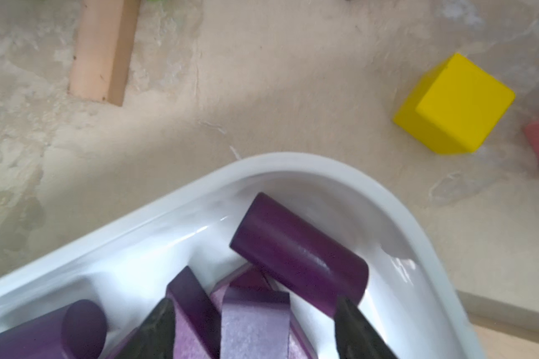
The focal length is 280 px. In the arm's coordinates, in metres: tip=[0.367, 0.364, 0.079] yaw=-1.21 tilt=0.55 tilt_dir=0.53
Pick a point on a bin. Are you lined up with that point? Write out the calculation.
Bin: at (419, 241)
Spot straight below the gripper: (266, 278)
Offset right in the image ≈ 0.051 m
Offset up in the image ≈ 0.027 m
Image right, in the arm's axes = (cos(yaw), sin(yaw)) = (cos(-1.21), sin(-1.21)) = (0.353, -0.936)
Image up, in the arm's axes = (-sin(yaw), cos(yaw)) = (0.936, 0.353)
Move = offset right × image right + offset up × image up = 0.051 × (0.353, -0.936) + 0.027 × (0.936, 0.353) = (0.043, -0.038) m
Target = tip + move = (0.367, 0.364) + (0.043, -0.038) = (0.410, 0.326) m
Distance to move = √(0.043² + (-0.038)²) = 0.057 m
Lined up (within 0.02 m)? 0.057 ≥ 0.02, so no
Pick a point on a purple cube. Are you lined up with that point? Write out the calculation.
Purple cube: at (254, 336)
Spot straight below the gripper: (266, 278)
Offset right in the image ≈ -0.005 m
Offset up in the image ≈ -0.023 m
Image right, in the arm's axes = (cos(yaw), sin(yaw)) = (cos(-1.21), sin(-1.21)) = (0.353, -0.936)
Image up, in the arm's axes = (-sin(yaw), cos(yaw)) = (0.936, 0.353)
Move = offset right × image right + offset up × image up = -0.005 × (0.353, -0.936) + (-0.023) × (0.936, 0.353) = (-0.023, -0.003) m
Target = tip + move = (0.367, 0.364) + (-0.023, -0.003) = (0.344, 0.361) m
Distance to move = √((-0.023)² + (-0.003)²) = 0.023 m
Lined up (within 0.02 m)? 0.023 ≥ 0.02, so no
